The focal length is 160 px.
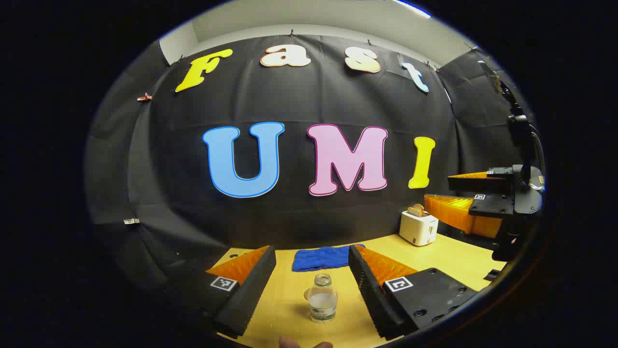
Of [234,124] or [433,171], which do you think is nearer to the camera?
[234,124]

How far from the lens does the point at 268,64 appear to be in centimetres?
50.0

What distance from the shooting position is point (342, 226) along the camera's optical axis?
625 millimetres

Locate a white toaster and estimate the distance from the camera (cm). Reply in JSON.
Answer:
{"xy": [417, 226], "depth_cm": 53.2}

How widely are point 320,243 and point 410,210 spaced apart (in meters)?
0.478

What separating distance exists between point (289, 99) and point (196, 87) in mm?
496

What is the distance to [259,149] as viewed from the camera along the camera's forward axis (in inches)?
20.84

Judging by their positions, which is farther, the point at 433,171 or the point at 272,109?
the point at 433,171

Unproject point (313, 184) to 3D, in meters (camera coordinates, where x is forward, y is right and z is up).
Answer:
(0.568, 0.017, -0.035)

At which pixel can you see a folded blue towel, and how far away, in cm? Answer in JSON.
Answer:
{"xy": [319, 258], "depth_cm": 55.7}

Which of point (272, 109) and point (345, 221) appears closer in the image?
point (272, 109)

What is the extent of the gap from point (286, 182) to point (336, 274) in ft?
1.438

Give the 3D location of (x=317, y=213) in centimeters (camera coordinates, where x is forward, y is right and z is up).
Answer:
(59.9, 3.4, -16.7)

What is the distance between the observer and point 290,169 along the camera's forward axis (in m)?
0.557

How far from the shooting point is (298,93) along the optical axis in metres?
0.531

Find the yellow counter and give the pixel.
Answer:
(454, 256)

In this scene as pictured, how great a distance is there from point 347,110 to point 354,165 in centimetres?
25.1

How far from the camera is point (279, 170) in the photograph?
1.809 ft

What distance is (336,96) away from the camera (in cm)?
54.7

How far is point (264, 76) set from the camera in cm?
50.7

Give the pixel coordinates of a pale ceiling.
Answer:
(330, 21)
